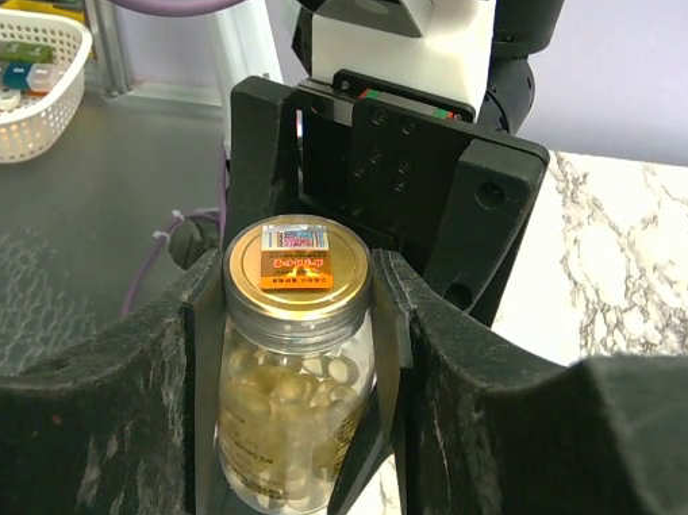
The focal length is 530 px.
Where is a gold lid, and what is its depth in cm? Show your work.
Pixel: (293, 318)
Opposite edges: (226, 282), (368, 282)
Size in the image = 368 − 226 = 142 px
Actual size ≈ 3.5 cm
Depth = focal length × actual size / size in the image = 530 × 3.5 / 142 = 13.1 cm
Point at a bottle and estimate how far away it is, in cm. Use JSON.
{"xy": [298, 368], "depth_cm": 13.1}
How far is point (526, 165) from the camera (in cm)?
14.3
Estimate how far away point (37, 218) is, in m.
0.586
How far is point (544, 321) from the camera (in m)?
0.562
